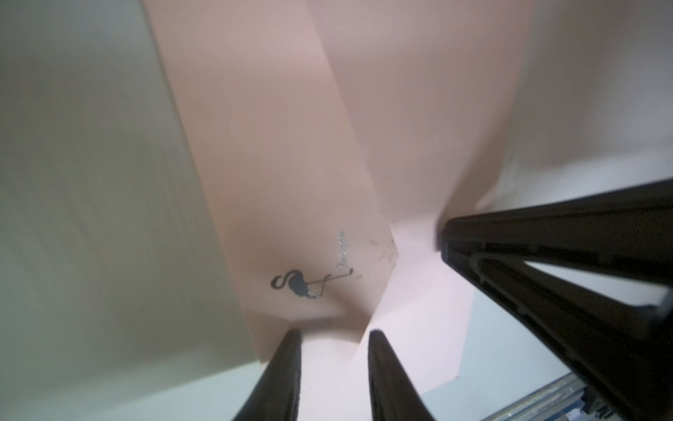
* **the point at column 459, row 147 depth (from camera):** 88 millimeters.
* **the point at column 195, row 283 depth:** 78 millimeters.
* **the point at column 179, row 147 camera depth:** 62 millimeters.
